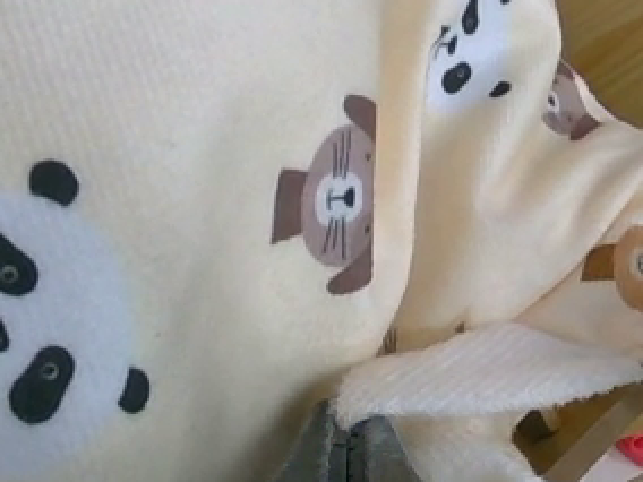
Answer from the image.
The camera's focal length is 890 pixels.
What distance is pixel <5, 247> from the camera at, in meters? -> 0.091 m
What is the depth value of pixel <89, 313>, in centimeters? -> 9.5 cm
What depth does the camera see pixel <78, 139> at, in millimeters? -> 99 mm
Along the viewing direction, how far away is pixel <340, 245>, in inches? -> 5.4 in
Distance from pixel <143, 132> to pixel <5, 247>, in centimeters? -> 2.2 cm
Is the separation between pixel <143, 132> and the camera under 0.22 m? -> yes
